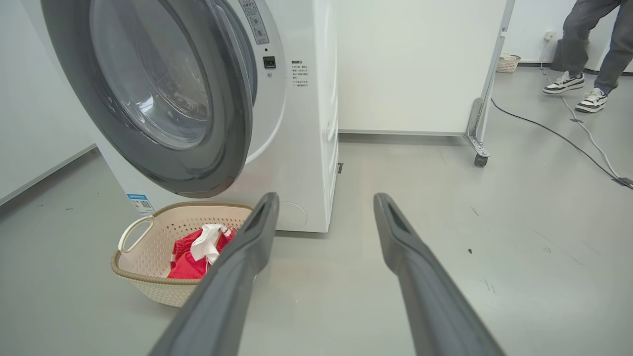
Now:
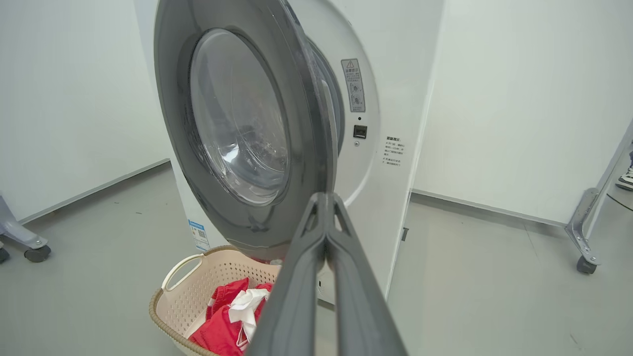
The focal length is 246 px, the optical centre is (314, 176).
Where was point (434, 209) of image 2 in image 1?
[363, 144]
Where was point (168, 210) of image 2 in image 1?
[103, 198]
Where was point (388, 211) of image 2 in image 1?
[309, 130]
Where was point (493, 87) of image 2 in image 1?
[389, 22]
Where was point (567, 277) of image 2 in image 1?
[469, 173]
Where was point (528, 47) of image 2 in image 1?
out of view
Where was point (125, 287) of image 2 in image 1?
[79, 273]
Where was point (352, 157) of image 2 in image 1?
[268, 88]
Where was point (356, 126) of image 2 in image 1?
[265, 58]
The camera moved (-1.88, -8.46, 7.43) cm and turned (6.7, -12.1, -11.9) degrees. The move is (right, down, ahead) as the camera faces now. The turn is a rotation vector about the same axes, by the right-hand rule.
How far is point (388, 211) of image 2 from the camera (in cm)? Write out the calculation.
Same point in image 1: (309, 130)
Lens distortion: small
Corrected for the turn = (309, 130) rotated by (-6.7, 12.1, 11.9) degrees = (368, 164)
Disparity in y = 164 - 211 = -47 px
Pixels from centre = 164 - 176 = -12 px
Depth = (focal length * move down - pixels from centre * move ahead) / disparity = (246 * (-8.46) - (-12) * 7.43) / (-47) = (-2081.16 - (-89.16)) / (-47) = -1992 / (-47) = 42.4 cm
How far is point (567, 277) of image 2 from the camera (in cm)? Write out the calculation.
Same point in image 1: (469, 173)
Lens distortion: too large to triangulate
Depth by eye: about 70.5 cm
